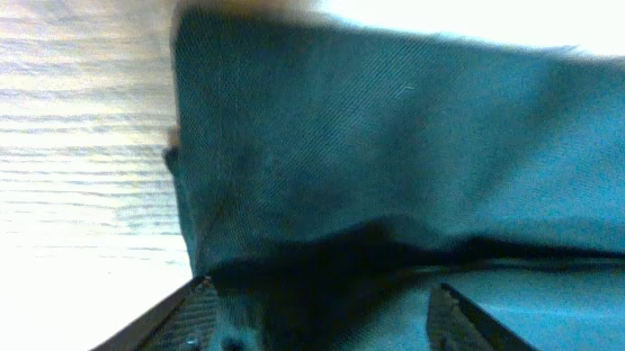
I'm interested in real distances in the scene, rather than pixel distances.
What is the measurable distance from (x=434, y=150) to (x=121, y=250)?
5.15 inches

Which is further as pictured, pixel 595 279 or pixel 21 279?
pixel 21 279

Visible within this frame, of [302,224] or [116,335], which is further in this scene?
[302,224]

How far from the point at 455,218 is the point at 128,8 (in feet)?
0.420

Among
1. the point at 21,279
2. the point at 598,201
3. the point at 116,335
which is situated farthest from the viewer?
the point at 21,279

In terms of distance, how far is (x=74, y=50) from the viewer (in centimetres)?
11.3

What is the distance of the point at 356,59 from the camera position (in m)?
0.111

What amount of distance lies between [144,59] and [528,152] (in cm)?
12.9

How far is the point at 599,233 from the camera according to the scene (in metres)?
0.138

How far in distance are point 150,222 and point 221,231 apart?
32 millimetres

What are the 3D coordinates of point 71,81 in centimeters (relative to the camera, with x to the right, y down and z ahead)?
(-7.7, -3.0, 11.8)

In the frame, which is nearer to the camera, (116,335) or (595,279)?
(116,335)

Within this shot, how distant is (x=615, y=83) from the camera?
111 millimetres

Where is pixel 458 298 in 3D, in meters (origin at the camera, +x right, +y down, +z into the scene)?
(0.032, 0.027, 0.080)

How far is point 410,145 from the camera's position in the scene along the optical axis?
0.124 m

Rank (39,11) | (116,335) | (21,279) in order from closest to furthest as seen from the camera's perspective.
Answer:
(116,335) → (39,11) → (21,279)

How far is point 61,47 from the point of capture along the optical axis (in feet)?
0.369

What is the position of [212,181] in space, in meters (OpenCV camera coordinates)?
(-0.035, 0.002, 0.130)

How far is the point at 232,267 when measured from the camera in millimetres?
141

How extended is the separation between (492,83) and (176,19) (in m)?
0.099

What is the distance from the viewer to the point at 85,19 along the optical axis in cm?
10.8

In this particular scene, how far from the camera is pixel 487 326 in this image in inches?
2.66
